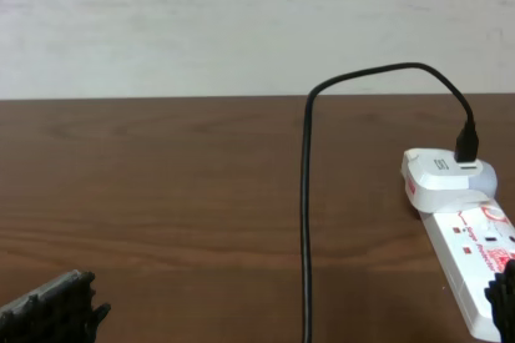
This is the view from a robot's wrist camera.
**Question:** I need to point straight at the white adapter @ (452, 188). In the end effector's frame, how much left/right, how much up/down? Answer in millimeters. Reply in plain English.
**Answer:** The in-plane displacement from the gripper axis to the white adapter @ (452, 188) amounts to 135 millimeters right and 87 millimeters down.

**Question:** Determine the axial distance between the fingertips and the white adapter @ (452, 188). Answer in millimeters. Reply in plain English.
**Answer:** Moving straight along its axis, the tool tip reaches the level of the white adapter @ (452, 188) after 215 millimeters.

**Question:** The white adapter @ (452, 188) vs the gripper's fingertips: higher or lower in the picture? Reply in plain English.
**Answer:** In the picture, the white adapter @ (452, 188) appears higher than the gripper's fingertips.

